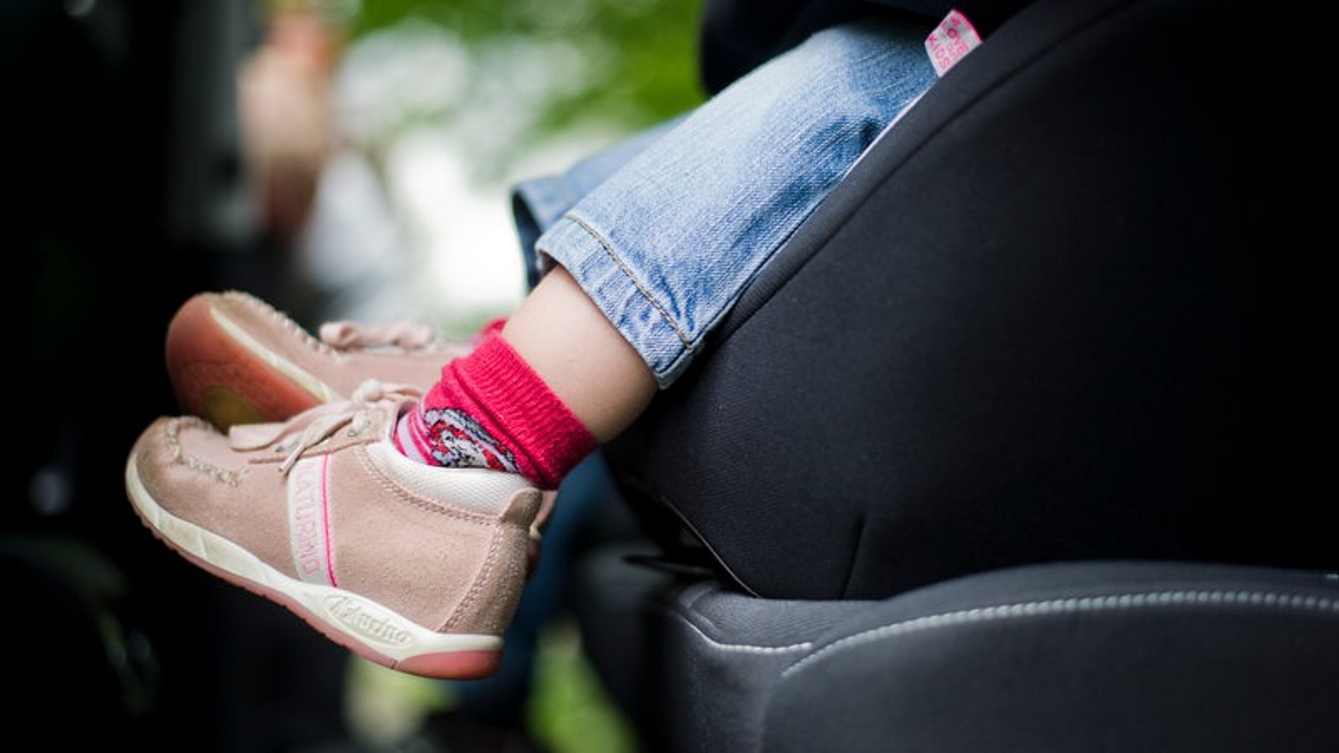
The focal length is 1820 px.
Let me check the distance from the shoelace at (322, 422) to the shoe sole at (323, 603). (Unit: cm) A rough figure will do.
7 cm
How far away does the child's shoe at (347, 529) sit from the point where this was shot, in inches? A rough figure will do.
27 in
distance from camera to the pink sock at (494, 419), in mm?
690 mm
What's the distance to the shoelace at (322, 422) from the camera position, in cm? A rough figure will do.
72 cm
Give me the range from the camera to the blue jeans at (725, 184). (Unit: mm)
676 mm
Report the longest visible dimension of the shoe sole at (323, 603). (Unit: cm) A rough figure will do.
15 cm
